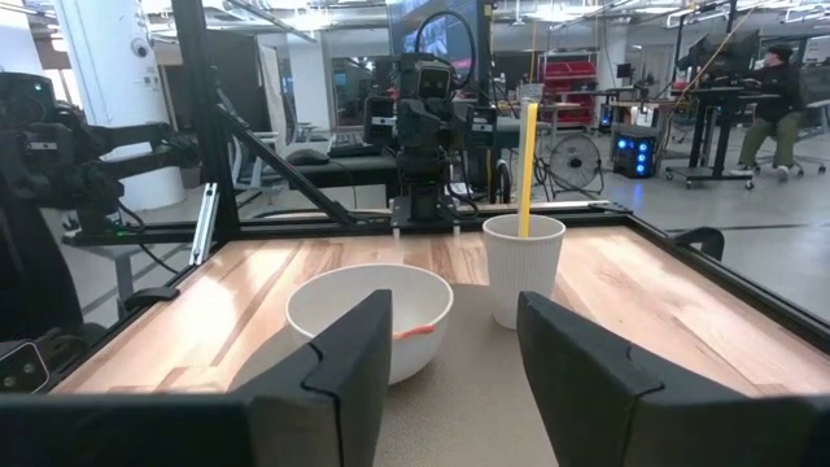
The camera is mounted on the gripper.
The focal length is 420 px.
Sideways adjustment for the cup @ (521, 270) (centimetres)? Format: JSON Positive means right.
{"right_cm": 9.2}
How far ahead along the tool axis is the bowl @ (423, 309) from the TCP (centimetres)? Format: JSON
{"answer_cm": 25.9}
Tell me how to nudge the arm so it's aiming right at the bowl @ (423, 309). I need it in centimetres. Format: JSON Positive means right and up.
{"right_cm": -0.4, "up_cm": -15.3}
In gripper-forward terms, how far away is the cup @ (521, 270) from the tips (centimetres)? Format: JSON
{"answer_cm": 27.5}
